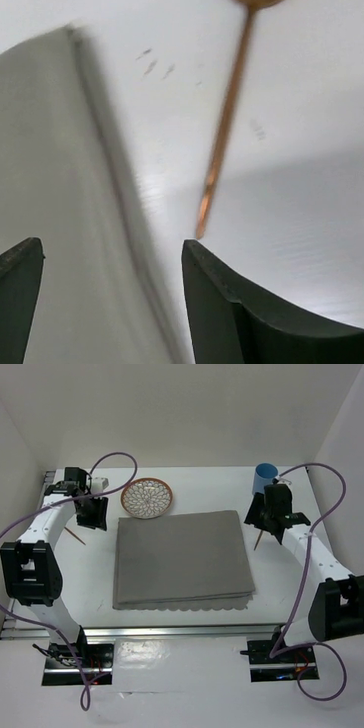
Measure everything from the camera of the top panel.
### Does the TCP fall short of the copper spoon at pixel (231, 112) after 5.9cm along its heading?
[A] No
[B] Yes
B

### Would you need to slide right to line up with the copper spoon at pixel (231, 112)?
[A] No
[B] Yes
B

